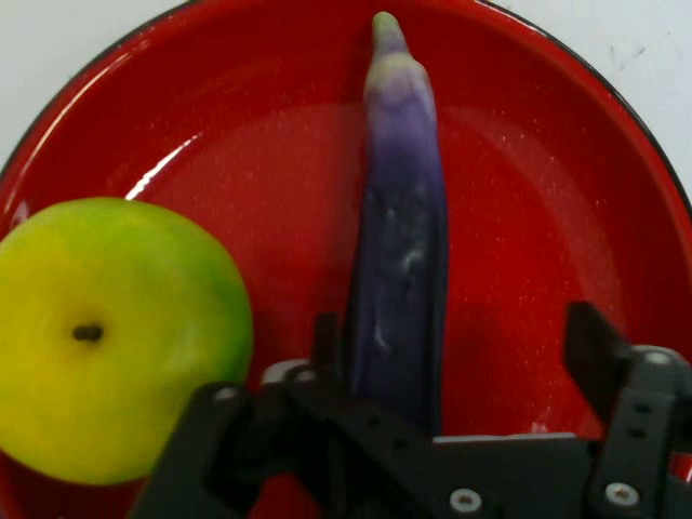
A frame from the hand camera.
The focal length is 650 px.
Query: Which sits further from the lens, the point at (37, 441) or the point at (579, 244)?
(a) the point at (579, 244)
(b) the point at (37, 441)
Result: (a) the point at (579, 244)
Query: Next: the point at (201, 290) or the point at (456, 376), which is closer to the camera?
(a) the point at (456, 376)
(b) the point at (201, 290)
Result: (b) the point at (201, 290)
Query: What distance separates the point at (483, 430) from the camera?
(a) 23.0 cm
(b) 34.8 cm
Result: (a) 23.0 cm
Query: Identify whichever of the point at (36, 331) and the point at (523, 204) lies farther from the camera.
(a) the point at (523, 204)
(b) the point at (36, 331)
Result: (a) the point at (523, 204)
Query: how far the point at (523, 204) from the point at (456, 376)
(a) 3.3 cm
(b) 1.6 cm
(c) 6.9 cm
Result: (c) 6.9 cm
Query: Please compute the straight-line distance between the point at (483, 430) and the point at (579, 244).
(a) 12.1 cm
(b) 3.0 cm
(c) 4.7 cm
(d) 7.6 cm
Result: (d) 7.6 cm
